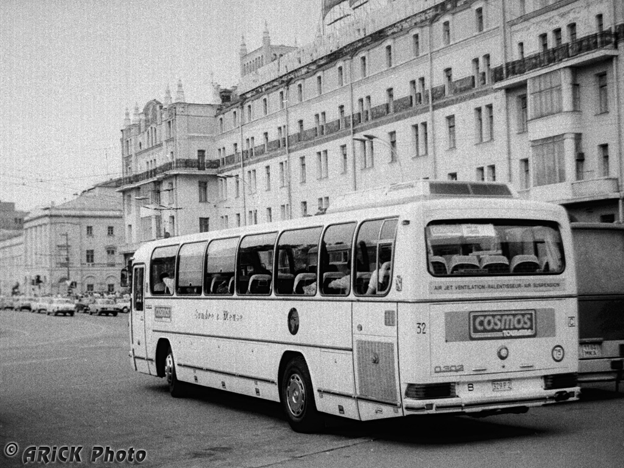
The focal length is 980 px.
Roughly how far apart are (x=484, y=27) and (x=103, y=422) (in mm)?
37449

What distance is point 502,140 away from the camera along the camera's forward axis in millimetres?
46656

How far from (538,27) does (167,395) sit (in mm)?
31187

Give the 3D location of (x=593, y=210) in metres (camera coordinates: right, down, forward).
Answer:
(11.70, -0.98, 40.62)

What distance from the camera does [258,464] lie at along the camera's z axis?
10.9 meters

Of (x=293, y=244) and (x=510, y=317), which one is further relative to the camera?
(x=293, y=244)

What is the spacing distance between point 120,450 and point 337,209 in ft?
13.9

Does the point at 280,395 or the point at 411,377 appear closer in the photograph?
the point at 411,377

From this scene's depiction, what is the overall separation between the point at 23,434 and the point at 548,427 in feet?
23.1

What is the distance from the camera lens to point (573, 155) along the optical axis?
135 ft

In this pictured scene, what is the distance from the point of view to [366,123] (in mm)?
57688

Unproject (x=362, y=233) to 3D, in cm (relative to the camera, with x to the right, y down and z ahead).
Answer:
(63, 0, 1205)

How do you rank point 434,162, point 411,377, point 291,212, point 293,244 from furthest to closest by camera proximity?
point 291,212 → point 434,162 → point 293,244 → point 411,377

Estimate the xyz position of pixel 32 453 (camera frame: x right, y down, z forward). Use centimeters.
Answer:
(-340, 267, 1188)

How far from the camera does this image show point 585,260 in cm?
1529

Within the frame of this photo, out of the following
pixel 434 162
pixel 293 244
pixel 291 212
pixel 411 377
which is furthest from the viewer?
pixel 291 212

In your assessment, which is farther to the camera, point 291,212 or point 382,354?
point 291,212

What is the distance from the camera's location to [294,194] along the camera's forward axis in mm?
65688

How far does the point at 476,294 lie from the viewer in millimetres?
11281

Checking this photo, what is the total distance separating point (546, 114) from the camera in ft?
141

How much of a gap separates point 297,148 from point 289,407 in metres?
53.0

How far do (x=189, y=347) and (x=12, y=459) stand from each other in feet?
19.8

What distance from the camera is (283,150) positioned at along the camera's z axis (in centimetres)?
6762
